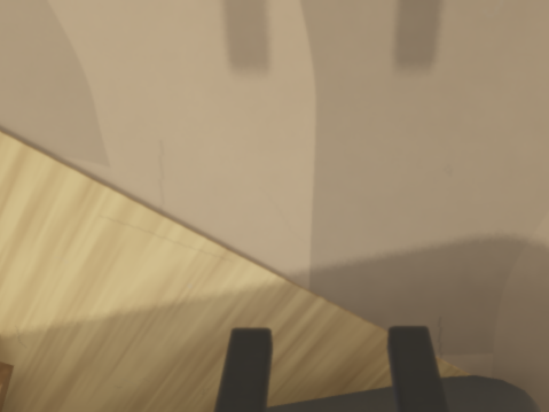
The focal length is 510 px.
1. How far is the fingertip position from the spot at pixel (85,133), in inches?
Roughly 2.8 inches.
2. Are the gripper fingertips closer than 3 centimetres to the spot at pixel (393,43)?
No.
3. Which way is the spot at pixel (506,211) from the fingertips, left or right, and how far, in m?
0.043 metres to the right.
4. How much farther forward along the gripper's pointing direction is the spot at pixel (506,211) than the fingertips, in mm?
Roughly 26 millimetres.
